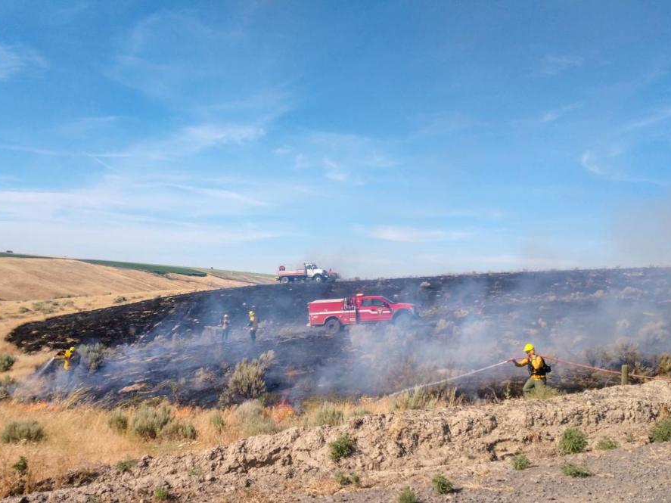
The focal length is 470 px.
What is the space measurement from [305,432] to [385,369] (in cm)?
963

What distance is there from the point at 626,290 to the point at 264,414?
3009 cm

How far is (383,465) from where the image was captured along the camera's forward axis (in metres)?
8.01

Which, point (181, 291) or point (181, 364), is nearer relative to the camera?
point (181, 364)

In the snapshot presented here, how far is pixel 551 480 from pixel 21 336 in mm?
33911

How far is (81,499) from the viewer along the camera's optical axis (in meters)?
6.82

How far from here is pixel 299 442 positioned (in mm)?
8537

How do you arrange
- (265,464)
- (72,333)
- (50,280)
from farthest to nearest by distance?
(50,280)
(72,333)
(265,464)

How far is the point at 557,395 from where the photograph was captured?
38.6ft

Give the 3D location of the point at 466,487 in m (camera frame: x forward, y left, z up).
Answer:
(6.79, -1.88, -3.40)

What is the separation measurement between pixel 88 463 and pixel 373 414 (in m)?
5.33

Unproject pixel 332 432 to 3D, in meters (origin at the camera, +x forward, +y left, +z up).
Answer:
(8.69, 0.05, -3.32)

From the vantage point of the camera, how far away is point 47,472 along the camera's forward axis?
26.3 feet

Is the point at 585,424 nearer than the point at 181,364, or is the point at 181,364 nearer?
the point at 585,424

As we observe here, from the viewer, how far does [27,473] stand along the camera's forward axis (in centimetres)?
783

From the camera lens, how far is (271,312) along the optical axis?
112ft

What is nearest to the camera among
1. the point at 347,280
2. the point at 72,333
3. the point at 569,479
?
the point at 569,479

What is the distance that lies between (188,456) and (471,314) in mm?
23215

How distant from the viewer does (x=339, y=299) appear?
26.8 metres

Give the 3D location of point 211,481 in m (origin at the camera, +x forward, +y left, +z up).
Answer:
(7.50, 1.96, -3.64)

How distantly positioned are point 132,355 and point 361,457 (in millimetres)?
20137

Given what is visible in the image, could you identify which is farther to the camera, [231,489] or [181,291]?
[181,291]

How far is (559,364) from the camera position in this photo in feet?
57.3
